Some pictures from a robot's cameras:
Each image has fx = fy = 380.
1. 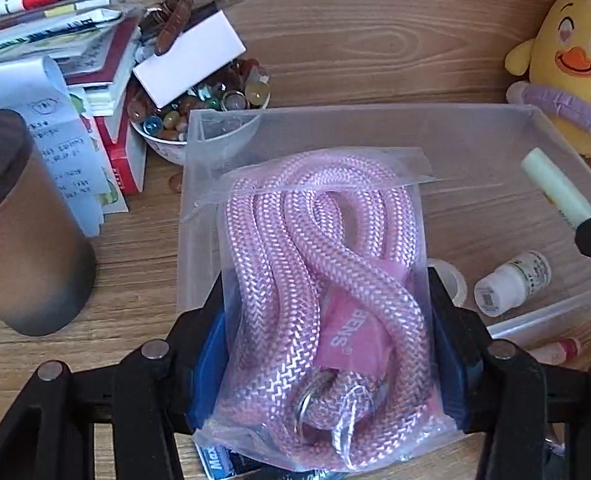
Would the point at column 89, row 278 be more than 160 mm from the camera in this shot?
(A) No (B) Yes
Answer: (B)
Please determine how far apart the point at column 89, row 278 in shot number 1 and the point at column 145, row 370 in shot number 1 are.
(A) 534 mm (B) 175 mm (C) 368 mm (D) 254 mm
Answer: (B)
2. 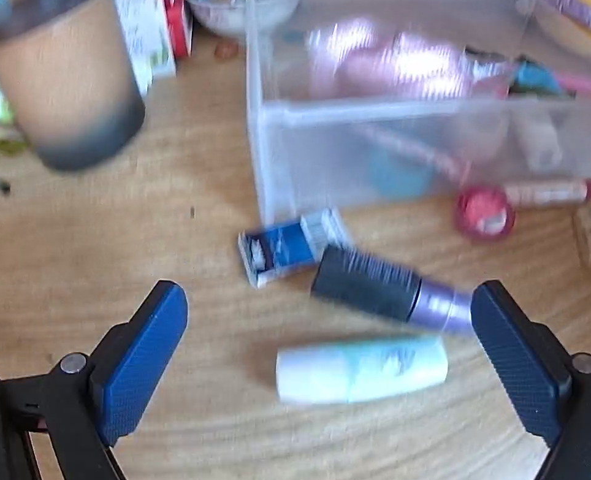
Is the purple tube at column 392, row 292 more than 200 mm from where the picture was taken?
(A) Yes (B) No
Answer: (B)
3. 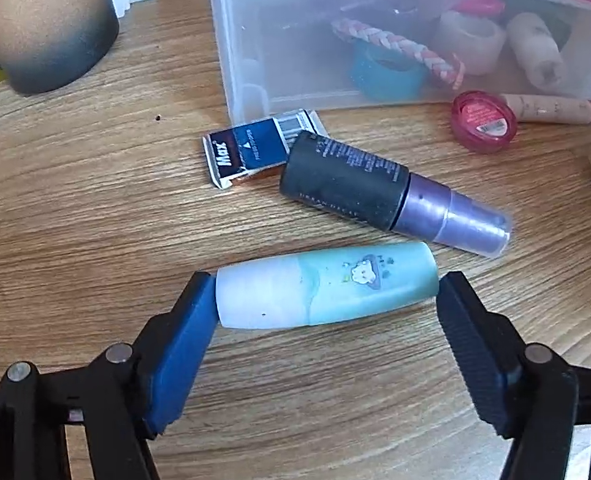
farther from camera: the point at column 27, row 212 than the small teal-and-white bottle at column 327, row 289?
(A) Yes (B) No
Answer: (A)
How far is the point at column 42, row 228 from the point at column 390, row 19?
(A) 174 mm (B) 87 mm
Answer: (A)
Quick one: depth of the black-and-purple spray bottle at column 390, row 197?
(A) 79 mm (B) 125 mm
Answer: (B)
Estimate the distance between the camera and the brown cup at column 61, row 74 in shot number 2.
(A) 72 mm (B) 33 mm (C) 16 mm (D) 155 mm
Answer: (D)
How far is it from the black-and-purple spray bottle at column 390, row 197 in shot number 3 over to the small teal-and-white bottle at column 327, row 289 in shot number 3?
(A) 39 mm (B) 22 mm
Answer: (A)
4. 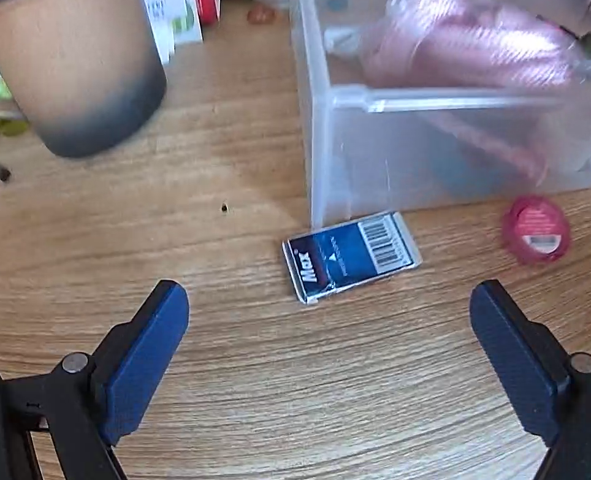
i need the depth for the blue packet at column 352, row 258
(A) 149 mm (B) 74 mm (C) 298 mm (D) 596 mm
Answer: (A)
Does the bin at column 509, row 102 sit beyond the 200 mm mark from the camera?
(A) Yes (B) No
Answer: (B)
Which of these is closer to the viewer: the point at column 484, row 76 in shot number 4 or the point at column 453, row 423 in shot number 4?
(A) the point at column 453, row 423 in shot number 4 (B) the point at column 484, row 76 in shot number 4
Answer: (B)
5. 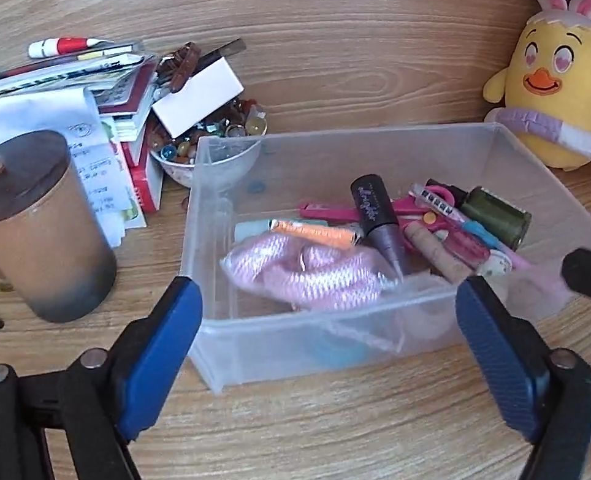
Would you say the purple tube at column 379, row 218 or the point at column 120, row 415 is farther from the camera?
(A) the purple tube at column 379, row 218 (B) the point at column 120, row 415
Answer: (A)
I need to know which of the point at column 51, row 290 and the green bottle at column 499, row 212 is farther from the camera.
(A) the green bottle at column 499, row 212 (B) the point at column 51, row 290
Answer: (A)
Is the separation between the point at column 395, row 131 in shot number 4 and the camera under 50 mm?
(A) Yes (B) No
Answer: (B)
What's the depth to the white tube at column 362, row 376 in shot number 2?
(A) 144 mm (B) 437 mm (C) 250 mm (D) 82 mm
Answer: (A)
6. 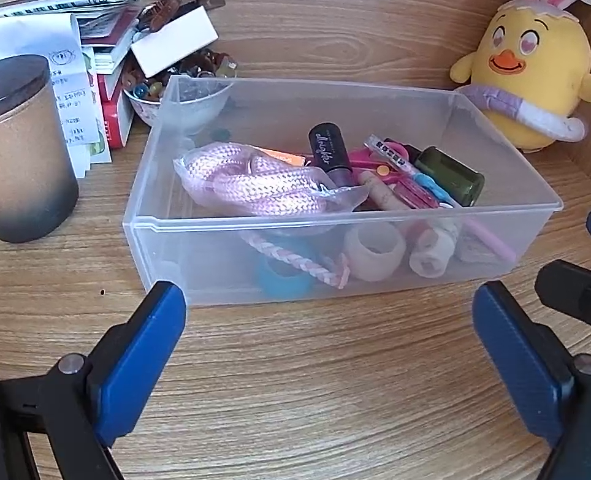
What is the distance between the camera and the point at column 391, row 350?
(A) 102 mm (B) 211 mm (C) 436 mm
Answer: (B)
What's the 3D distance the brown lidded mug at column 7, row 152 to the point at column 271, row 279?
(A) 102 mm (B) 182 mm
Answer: (B)
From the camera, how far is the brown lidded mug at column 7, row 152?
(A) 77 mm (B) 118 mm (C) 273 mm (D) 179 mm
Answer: (D)
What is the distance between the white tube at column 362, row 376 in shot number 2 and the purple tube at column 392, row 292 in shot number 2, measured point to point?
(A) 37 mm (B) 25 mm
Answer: (A)
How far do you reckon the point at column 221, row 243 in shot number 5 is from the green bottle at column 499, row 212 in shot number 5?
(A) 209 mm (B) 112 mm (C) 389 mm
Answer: (A)
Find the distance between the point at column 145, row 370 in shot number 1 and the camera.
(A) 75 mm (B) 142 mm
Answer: (A)
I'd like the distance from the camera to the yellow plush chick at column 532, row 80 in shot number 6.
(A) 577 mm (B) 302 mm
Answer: (B)
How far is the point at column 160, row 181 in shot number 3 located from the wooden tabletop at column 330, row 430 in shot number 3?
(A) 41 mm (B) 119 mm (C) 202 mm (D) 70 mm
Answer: (B)
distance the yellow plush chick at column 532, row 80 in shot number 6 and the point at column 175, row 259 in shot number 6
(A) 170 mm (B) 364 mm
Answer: (B)
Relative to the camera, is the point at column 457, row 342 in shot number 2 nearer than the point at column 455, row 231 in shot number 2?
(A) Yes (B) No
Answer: (A)
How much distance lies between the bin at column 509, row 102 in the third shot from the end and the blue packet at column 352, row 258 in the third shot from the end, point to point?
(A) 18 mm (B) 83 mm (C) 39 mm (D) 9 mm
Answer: (B)
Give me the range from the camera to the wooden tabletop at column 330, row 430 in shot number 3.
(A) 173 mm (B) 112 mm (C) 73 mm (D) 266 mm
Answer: (B)
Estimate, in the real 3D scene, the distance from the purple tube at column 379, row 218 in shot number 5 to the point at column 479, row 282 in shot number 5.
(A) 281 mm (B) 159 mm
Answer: (B)
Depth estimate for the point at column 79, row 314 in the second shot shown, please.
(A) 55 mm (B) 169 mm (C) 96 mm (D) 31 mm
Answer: (B)
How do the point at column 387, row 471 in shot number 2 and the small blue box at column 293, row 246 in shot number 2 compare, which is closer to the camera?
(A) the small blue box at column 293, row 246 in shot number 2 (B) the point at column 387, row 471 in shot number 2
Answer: (B)
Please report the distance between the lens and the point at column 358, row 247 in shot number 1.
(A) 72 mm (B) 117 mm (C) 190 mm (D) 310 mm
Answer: (B)
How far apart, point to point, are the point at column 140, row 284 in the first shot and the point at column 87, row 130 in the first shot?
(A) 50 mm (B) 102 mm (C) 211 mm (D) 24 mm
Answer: (B)
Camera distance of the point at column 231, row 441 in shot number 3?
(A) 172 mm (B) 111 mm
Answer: (B)
